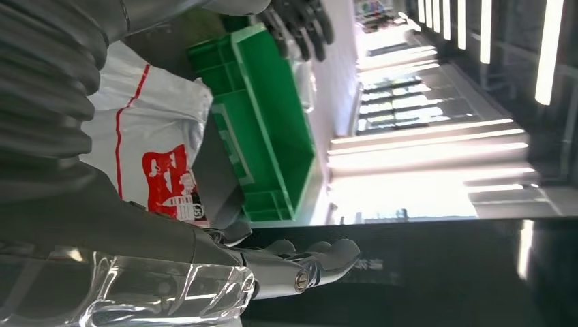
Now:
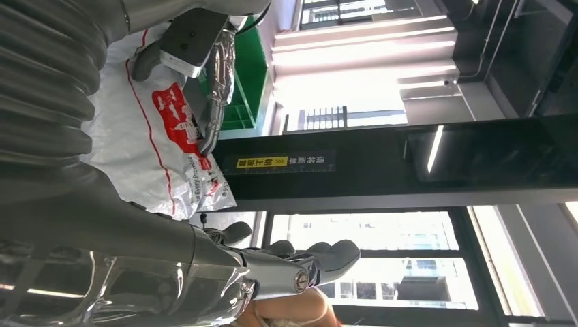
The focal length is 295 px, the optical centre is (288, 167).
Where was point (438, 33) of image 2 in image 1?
[505, 136]
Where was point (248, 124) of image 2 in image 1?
[285, 214]
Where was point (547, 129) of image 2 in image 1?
out of view
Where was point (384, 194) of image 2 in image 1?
out of view
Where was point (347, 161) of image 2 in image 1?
[420, 268]
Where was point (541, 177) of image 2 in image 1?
out of view
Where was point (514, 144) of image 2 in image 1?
out of view
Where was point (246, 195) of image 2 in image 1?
[254, 312]
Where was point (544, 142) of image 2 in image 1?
out of view
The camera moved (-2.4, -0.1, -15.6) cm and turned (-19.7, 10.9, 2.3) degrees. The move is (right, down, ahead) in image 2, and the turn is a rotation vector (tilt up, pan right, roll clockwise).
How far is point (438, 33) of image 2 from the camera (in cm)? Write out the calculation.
In image 1: (505, 136)
Lens distortion: small
Corrected for the turn = (505, 136) rotated by (19.7, -10.9, -2.3) degrees = (441, 27)
Parallax in y = 27 - 33 = -6 px, too small to triangulate
Depth ≈ 426.9 cm
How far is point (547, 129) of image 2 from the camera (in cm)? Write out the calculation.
In image 1: out of view, so can't triangulate
Depth ≈ 45.5 cm
